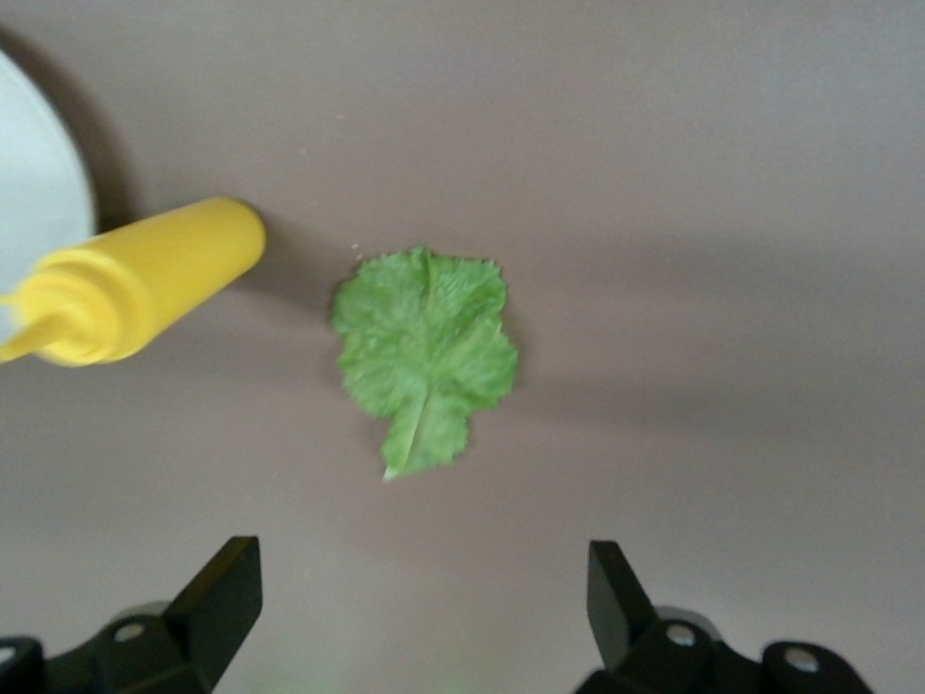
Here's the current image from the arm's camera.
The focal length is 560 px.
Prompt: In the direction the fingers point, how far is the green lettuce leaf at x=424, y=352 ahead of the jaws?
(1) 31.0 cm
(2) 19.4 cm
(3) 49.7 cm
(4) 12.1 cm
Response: 2

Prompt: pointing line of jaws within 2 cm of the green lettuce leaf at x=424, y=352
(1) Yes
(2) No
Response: 2

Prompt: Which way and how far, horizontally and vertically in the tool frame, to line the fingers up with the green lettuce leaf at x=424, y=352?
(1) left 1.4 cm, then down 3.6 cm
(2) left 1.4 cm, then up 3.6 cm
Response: 2

